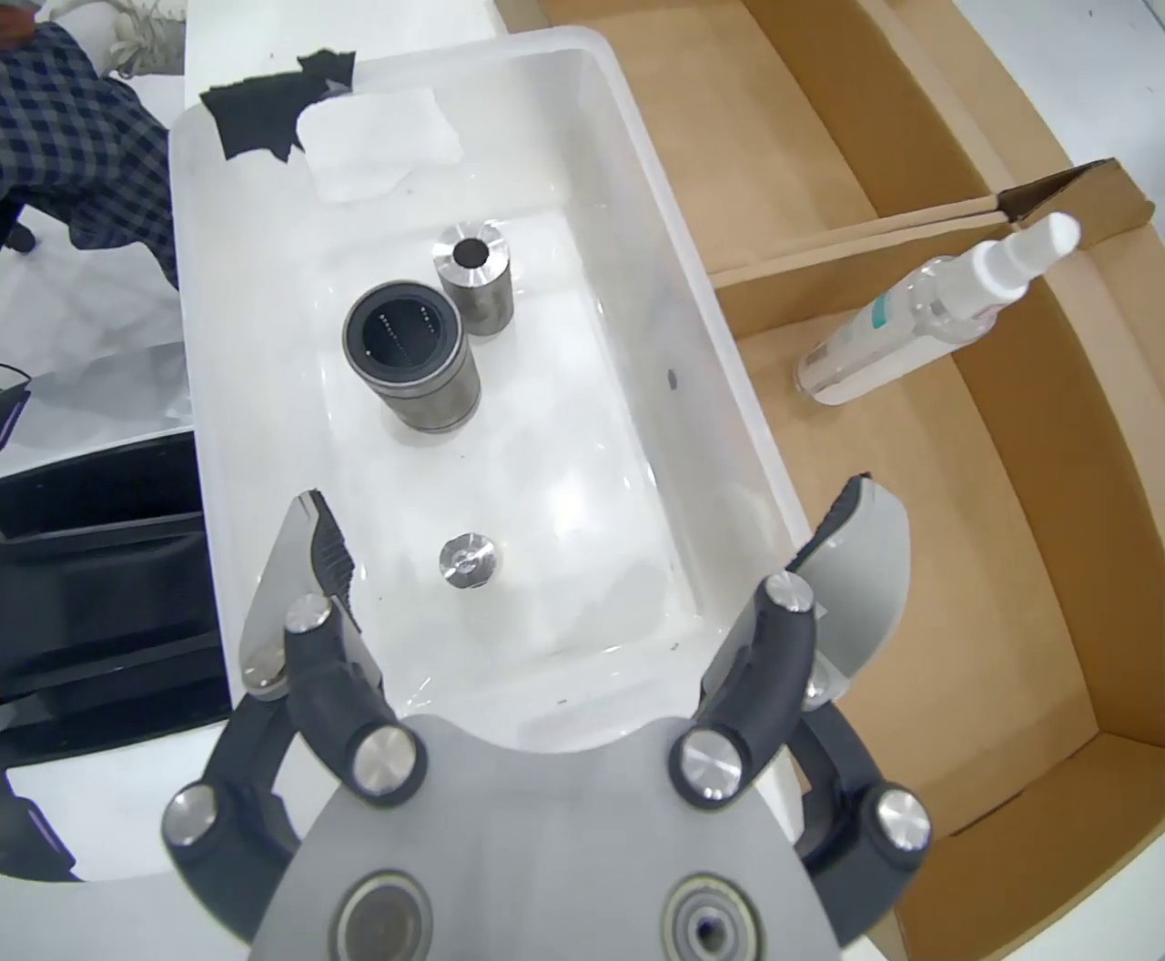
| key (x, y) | no key visible |
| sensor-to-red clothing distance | no red clothing in this image |
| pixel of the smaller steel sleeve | (473, 280) |
